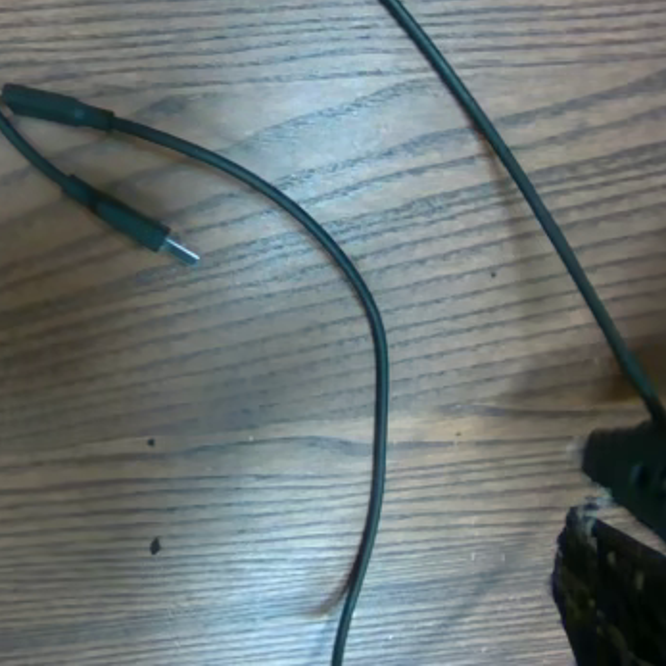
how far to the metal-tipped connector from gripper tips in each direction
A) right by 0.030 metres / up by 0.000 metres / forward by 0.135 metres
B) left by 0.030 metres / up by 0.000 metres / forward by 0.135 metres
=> B
